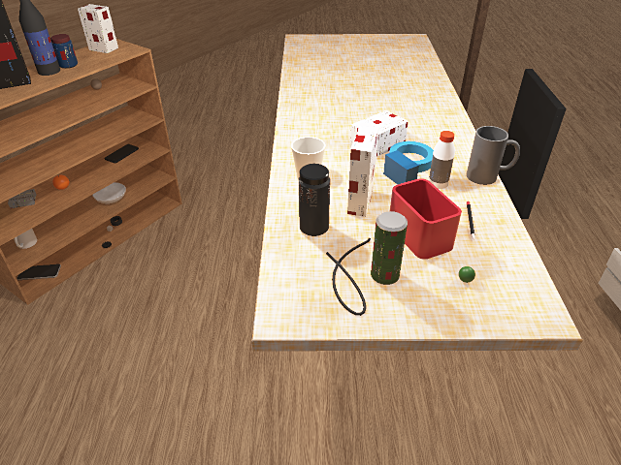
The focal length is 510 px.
Find the depth of the cup @ [307, 147].
1.19 m
Tell me how far into the scene the bottle @ [442, 160] sits, measured from the camera.
1.11 m
depth from camera for the box @ [362, 170]
1.01 m
I'd like the distance from the camera to pixel [463, 418].
1.62 m
Please report the distance between the lens and pixel [458, 362].
1.78 m
